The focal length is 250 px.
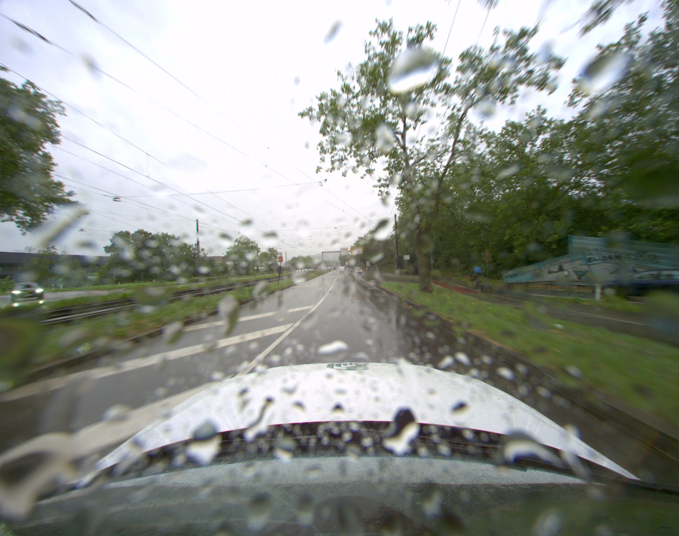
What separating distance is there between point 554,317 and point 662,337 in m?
1.96

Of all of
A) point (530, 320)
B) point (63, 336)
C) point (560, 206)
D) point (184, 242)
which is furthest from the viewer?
point (184, 242)

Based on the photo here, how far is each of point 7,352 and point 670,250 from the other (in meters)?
26.3

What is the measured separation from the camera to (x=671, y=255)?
14.4 m

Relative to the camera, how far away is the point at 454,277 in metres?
30.3

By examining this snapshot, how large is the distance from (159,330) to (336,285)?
6855 centimetres

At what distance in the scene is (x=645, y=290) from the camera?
11.9 meters

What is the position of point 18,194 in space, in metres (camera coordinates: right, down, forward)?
(-23.21, -5.05, 18.13)

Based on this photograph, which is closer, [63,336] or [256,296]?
[63,336]

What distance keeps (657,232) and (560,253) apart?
708cm

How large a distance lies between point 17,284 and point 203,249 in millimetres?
34384

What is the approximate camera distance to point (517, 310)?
8365 millimetres

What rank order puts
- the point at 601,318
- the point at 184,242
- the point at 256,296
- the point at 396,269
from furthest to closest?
1. the point at 184,242
2. the point at 396,269
3. the point at 256,296
4. the point at 601,318

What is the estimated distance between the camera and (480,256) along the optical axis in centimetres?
2853

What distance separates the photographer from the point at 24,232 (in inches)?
993

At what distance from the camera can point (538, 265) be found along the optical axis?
2018cm

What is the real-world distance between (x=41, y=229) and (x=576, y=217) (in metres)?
50.5

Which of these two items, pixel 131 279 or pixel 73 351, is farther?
pixel 131 279

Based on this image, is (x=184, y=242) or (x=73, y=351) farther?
(x=184, y=242)

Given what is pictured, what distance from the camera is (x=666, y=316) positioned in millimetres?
7950

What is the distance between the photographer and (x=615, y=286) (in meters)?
12.7

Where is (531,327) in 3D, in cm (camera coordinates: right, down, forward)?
(433, 138, 588)

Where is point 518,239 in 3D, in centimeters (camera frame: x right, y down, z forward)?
(1416, -219, 2065)
